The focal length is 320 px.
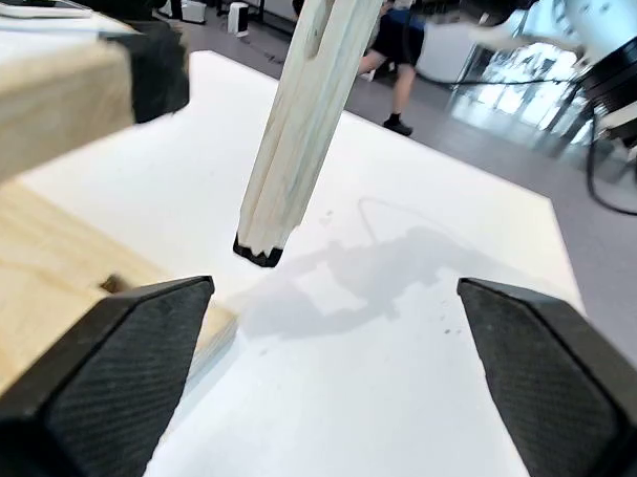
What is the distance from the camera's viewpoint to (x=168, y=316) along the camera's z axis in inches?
2.96

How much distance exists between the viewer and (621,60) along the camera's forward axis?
23.5cm

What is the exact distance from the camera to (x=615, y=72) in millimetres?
240

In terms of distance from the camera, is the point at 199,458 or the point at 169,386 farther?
the point at 199,458

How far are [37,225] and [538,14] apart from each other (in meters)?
0.37

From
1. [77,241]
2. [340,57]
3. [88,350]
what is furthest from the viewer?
[77,241]

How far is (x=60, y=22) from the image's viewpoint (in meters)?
0.59

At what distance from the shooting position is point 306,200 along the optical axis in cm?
16.9

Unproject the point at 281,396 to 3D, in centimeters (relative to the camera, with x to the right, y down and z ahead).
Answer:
(-2.1, 9.2, 17.8)

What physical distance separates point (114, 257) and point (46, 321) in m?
0.05

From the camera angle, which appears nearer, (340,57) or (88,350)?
(88,350)

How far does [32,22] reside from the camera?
1.816 ft

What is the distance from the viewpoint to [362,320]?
0.24 meters

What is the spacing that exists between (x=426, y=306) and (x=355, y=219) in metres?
0.12

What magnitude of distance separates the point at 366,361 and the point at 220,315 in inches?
4.01

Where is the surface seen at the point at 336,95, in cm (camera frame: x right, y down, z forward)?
(0.8, -6.4, 14.9)

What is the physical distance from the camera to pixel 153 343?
2.71 inches

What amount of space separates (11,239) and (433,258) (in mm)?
328

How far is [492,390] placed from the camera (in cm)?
7.5

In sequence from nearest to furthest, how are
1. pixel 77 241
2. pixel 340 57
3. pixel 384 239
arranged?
1. pixel 340 57
2. pixel 77 241
3. pixel 384 239

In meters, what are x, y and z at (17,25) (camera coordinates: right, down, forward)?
(-0.474, -0.335, 0.530)

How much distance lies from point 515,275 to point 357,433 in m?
0.27
